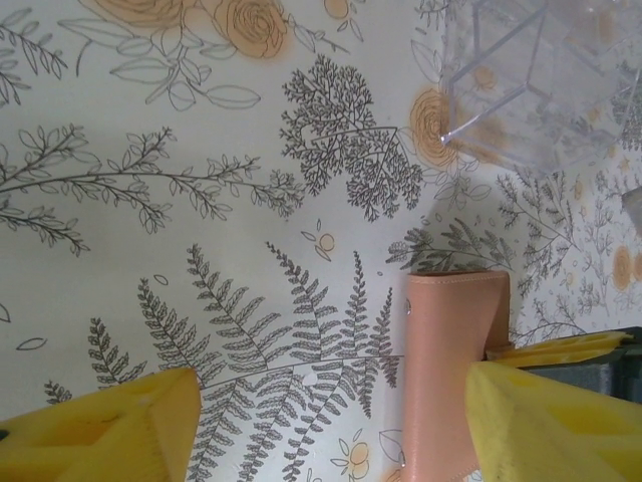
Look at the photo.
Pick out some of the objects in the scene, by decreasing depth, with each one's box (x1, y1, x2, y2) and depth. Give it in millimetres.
- clear plastic container: [442, 0, 642, 176]; 309 mm
- pink leather wallet: [401, 271, 510, 482]; 187 mm

